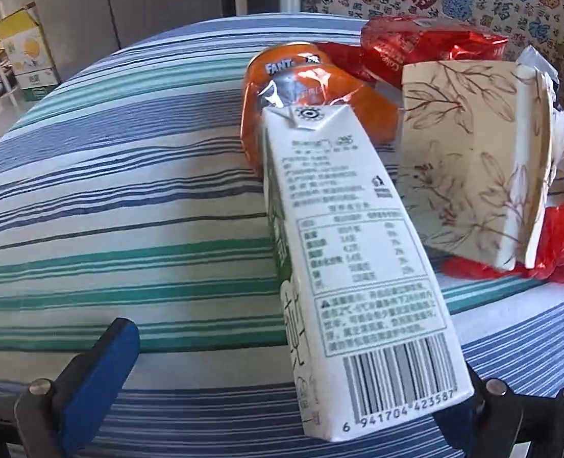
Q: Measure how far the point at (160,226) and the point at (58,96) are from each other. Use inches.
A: That's roughly 8.5 in.
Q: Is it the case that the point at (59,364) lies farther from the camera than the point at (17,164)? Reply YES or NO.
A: NO
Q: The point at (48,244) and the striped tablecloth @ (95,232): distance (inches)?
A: Approximately 1.2 in.
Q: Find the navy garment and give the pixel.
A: The camera can't see the navy garment from here.
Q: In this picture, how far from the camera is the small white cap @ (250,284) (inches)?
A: I can't find the small white cap in this picture.
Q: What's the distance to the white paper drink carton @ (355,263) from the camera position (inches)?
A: That's 3.1 in.
